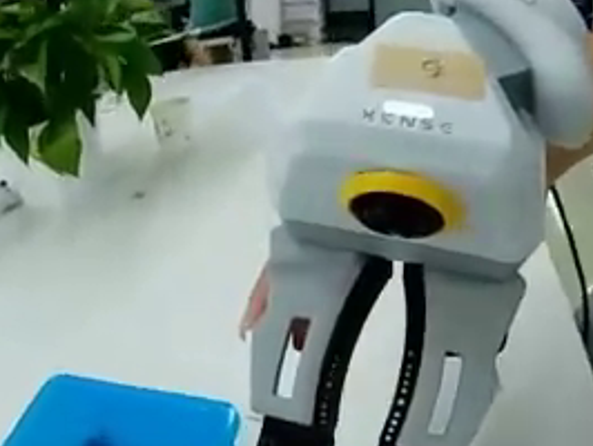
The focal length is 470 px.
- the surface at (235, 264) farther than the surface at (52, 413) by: 20.3 centimetres
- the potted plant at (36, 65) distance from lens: 43.4 centimetres
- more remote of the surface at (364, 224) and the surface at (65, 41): The surface at (65, 41)
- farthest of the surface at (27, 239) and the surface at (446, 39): The surface at (27, 239)
